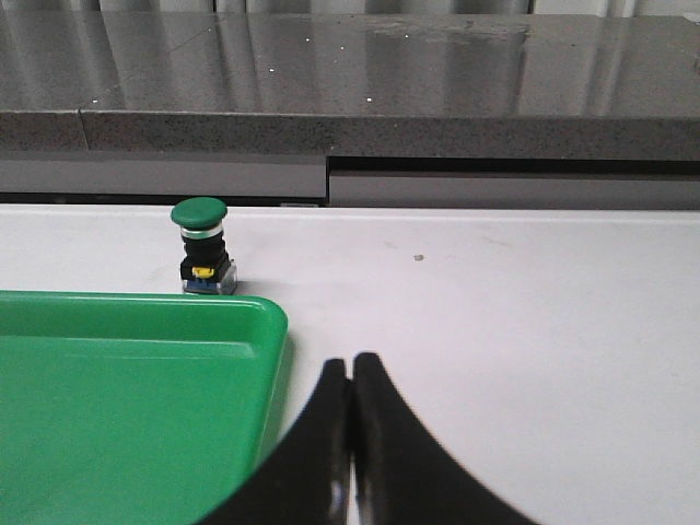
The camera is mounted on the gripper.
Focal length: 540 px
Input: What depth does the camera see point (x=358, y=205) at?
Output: 0.555 meters
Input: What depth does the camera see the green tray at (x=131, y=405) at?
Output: 0.324 meters
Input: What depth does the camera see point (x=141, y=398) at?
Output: 0.328 meters
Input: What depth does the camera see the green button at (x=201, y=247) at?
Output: 0.378 meters
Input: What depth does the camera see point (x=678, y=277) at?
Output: 0.443 meters
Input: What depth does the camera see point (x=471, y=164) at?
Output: 0.533 meters
